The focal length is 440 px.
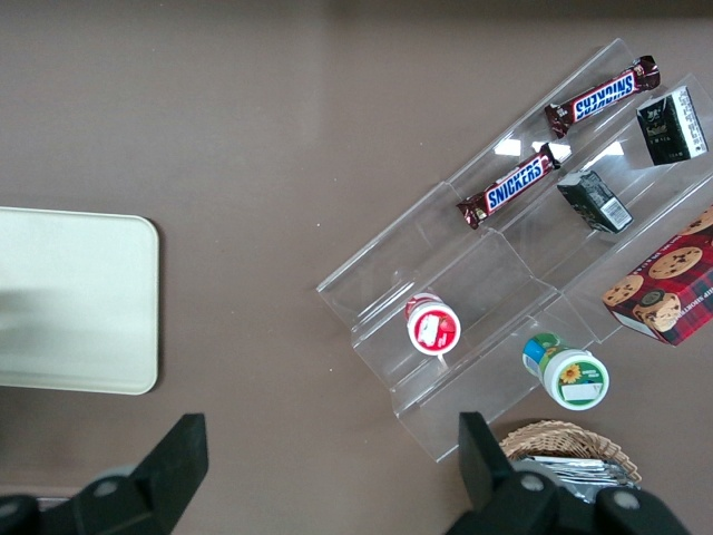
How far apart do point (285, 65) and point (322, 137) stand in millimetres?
103

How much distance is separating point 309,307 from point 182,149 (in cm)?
27.4

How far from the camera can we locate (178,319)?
62.9 centimetres

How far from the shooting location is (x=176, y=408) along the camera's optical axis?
2.119ft

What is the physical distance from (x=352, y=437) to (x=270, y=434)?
120mm

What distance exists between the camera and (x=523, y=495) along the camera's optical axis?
0.095 meters

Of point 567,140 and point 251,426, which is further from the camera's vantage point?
point 251,426

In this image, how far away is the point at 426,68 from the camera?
576 mm

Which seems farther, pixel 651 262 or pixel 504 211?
pixel 504 211

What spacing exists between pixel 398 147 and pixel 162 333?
42.3cm

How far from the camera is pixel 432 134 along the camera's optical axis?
23.10 inches

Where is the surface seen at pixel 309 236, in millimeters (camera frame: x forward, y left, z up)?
(608, 74, 38)

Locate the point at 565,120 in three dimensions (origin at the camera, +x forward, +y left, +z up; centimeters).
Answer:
(53.6, -24.4, 17.3)

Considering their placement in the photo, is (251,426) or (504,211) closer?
(504,211)

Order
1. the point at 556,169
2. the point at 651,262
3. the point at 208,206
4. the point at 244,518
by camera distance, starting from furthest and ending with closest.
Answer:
the point at 244,518 > the point at 208,206 > the point at 556,169 > the point at 651,262

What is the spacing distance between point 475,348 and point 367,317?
14.8 cm

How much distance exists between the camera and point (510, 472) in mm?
105

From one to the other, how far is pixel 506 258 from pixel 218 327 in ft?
1.351

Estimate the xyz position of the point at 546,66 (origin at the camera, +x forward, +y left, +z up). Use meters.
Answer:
(0.573, -0.236, 0.255)

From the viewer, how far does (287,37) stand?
0.577 metres

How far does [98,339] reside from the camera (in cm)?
63.6

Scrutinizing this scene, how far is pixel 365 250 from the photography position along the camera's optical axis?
60.3cm

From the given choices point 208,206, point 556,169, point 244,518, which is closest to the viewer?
point 556,169
